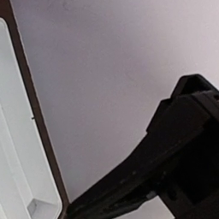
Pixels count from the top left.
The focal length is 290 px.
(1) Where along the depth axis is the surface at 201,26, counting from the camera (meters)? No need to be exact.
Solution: ~0.50m
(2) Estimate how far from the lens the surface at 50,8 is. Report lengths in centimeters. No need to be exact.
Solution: ~52cm
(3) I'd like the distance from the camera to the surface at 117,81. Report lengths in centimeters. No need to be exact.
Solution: ~54cm
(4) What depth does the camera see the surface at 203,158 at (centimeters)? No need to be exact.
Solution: ~14cm
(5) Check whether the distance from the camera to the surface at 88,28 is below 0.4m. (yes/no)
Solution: No
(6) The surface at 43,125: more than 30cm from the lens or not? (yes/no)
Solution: Yes
